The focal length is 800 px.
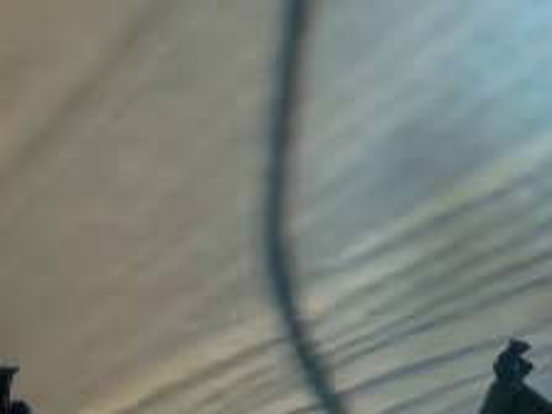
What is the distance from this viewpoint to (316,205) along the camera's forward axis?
24.3 cm

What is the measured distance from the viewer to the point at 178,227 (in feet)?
0.86

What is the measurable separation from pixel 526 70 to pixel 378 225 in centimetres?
6.0

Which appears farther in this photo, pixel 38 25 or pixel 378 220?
pixel 38 25

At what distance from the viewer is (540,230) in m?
0.22

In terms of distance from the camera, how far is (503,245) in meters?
0.22

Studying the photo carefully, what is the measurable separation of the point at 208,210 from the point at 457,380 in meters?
0.09

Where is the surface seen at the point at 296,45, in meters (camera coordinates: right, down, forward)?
(0.006, -0.049, 0.239)

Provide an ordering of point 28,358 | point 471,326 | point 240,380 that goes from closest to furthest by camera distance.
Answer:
point 471,326 < point 240,380 < point 28,358

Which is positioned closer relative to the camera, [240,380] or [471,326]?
[471,326]

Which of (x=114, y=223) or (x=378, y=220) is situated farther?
(x=114, y=223)

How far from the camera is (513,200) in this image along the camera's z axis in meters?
0.22

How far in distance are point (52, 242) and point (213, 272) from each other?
0.07m

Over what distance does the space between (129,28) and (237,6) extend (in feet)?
0.13

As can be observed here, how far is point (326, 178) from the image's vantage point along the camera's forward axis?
241mm

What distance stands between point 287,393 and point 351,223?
0.06m

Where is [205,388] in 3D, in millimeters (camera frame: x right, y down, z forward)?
(-23, 58, 267)

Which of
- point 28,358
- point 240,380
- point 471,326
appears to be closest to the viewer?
point 471,326

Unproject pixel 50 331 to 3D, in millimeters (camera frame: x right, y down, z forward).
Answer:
(-81, 44, 290)

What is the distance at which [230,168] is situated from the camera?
25.3 cm

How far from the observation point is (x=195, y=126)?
0.26 meters

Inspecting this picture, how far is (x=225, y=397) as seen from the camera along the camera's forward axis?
0.866 ft

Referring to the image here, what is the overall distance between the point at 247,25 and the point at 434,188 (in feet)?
0.25
